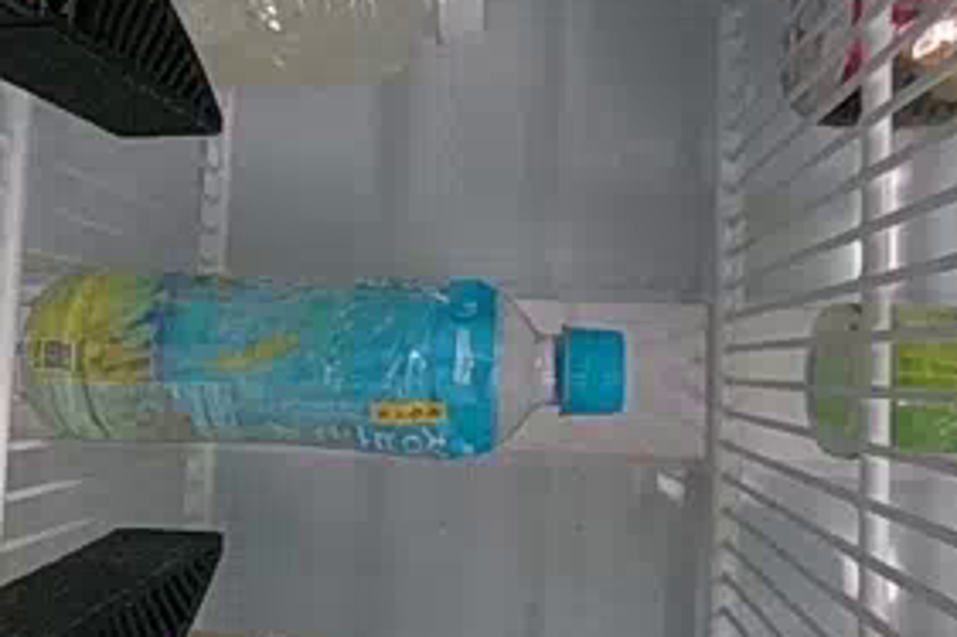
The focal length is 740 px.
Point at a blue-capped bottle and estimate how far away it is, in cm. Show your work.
Position in the image: (301, 366)
Edges: (21, 361), (624, 372)
Span in the image = √((624 - 21)² + (372 - 361)²) = 603 px
Actual span ≈ 20.2 cm
Distance from the camera = focal length · actual span / span in the image = 740 · 20.2 / 603 = 24.8 cm
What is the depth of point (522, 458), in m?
0.41
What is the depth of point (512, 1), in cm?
41.9
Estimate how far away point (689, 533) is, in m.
0.41
